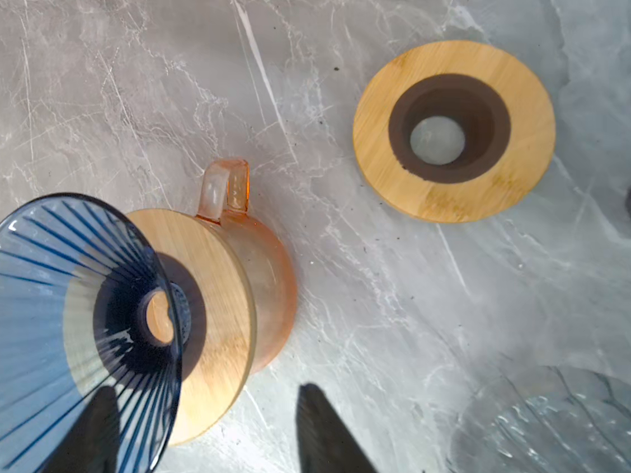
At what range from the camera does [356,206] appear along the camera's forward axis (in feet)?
0.862

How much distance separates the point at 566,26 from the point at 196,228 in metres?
0.248

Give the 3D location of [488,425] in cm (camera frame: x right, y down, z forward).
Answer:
(8.6, 9.2, 24.6)

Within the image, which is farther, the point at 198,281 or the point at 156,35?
the point at 156,35

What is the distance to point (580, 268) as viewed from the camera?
0.254 meters

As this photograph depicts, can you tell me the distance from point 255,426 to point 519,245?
19.1cm

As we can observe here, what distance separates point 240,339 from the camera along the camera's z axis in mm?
158

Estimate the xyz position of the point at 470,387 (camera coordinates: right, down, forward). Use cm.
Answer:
(8.1, 7.8, 25.5)

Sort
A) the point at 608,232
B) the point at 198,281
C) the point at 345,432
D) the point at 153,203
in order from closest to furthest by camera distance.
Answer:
the point at 345,432 → the point at 198,281 → the point at 608,232 → the point at 153,203

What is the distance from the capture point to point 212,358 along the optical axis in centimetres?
15.8

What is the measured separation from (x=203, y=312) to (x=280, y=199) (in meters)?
0.123

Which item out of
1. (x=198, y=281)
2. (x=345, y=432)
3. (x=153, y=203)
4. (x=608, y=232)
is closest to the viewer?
(x=345, y=432)

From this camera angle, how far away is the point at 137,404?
0.447 feet

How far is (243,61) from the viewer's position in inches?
10.73

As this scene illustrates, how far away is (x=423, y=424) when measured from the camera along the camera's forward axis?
0.256 metres

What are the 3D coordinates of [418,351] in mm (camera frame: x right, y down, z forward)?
(56, 62, 257)

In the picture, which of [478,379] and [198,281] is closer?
[198,281]

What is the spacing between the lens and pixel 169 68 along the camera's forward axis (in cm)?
27.7

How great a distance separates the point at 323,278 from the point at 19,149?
289 millimetres

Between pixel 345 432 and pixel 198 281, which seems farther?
pixel 198 281

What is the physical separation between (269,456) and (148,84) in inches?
10.62

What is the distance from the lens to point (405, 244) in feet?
0.854

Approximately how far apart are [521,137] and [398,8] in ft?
0.371
